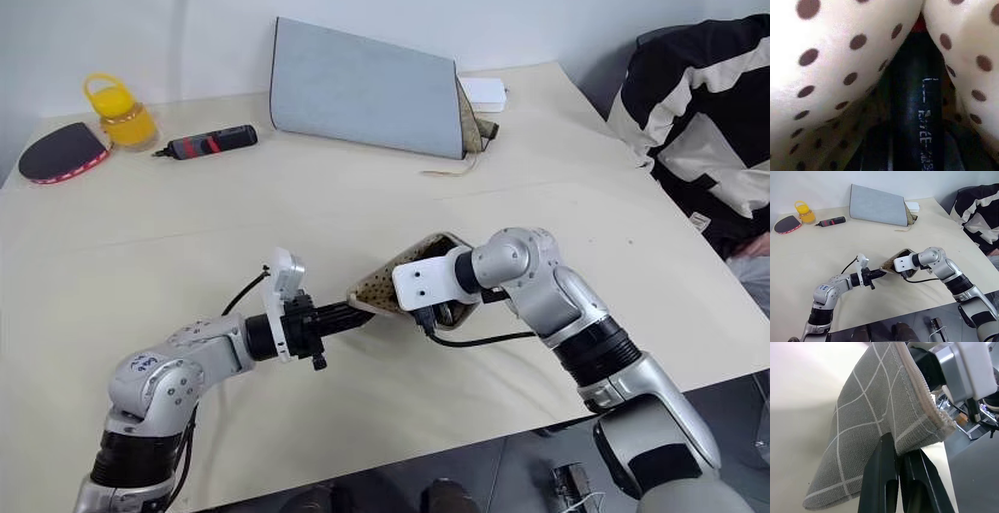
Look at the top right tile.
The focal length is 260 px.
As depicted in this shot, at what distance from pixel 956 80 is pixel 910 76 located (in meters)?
0.014

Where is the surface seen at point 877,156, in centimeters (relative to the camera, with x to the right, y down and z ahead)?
(-0.2, 1.9, 7.1)

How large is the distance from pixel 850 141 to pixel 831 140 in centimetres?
1.0

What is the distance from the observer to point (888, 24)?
0.064 meters

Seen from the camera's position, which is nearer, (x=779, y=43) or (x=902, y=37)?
(x=779, y=43)

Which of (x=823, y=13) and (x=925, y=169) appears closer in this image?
(x=823, y=13)

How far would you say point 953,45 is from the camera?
0.068m

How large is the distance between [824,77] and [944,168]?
0.156 ft

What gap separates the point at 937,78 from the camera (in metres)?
0.083

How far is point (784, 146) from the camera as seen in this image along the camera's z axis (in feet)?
0.241

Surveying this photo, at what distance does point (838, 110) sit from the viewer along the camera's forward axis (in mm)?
78

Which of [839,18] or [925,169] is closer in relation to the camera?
[839,18]

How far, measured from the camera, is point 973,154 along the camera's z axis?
0.226ft

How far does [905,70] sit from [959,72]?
17 millimetres

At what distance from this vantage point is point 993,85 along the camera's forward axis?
62 mm

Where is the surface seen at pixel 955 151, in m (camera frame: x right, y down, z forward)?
(0.020, 0.019, 0.073)

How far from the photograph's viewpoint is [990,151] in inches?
2.81

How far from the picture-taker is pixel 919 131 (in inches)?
3.19

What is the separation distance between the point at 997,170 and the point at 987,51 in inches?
1.25

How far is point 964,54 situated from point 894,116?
3.1 centimetres

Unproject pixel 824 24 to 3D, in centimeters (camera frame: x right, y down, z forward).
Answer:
(-1.2, -1.3, 5.6)
